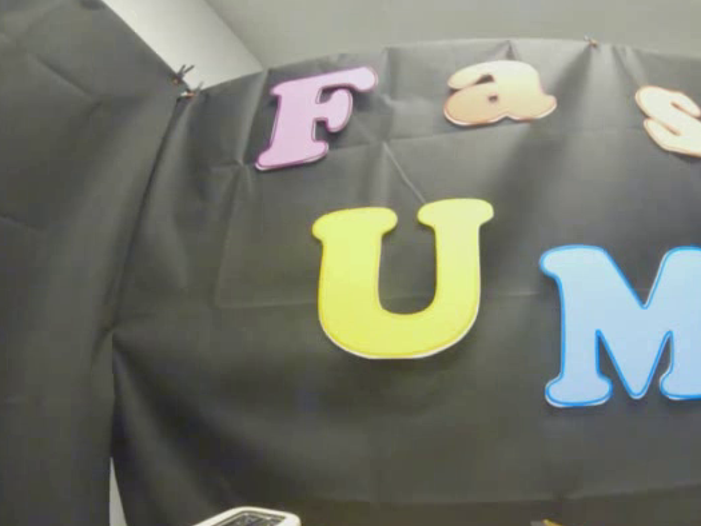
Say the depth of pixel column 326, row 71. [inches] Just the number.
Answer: 48.8
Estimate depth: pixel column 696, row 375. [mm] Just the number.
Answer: 559
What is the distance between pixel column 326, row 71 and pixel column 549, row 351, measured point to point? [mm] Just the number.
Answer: 1126
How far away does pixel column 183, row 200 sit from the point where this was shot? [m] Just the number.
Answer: 1.108
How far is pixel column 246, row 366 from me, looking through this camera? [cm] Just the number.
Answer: 80.8
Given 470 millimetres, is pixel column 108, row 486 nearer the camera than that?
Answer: no
